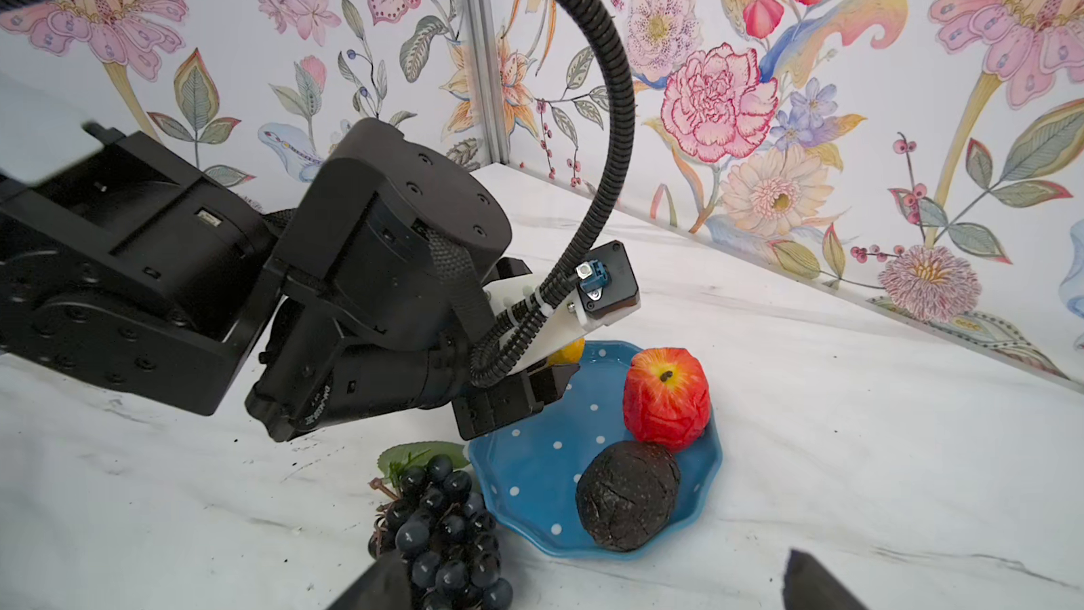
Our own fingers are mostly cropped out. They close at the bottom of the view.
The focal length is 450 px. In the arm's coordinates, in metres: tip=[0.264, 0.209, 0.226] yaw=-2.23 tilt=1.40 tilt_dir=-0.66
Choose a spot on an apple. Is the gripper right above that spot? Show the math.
Apple: at (664, 397)
Going straight down, the gripper lands: below the image
Offset right in the image: about 0.047 m
Offset up in the image: about 0.189 m
Image right, in the arm's axes = (cos(yaw), sin(yaw)) = (cos(-2.23), sin(-2.23)) = (-0.612, -0.790)
Image up, in the arm's axes = (-sin(yaw), cos(yaw)) = (0.790, -0.612)
Move = offset right * image right + offset up * image up = 0.047 * (-0.612, -0.790) + 0.189 * (0.790, -0.612) = (0.121, -0.153) m
Goal = tip + move = (0.264, 0.209) + (0.121, -0.153) = (0.385, 0.056) m
Length of the move = sqrt(0.121^2 + (-0.153)^2) = 0.195 m
Lined up (within 0.02 m)? 0.195 >= 0.02, so no
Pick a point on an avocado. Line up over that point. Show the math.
Avocado: at (627, 495)
Going straight down, the gripper lands: below the image
Offset right in the image: about 0.018 m
Offset up in the image: about 0.121 m
Image right, in the arm's axes = (cos(yaw), sin(yaw)) = (cos(-2.23), sin(-2.23)) = (-0.612, -0.790)
Image up, in the arm's axes = (-sin(yaw), cos(yaw)) = (0.790, -0.612)
Move = offset right * image right + offset up * image up = 0.018 * (-0.612, -0.790) + 0.121 * (0.790, -0.612) = (0.085, -0.088) m
Goal = tip + move = (0.264, 0.209) + (0.085, -0.088) = (0.349, 0.121) m
Length of the move = sqrt(0.085^2 + (-0.088)^2) = 0.122 m
Already lined up (within 0.02 m)? 0.122 >= 0.02, so no
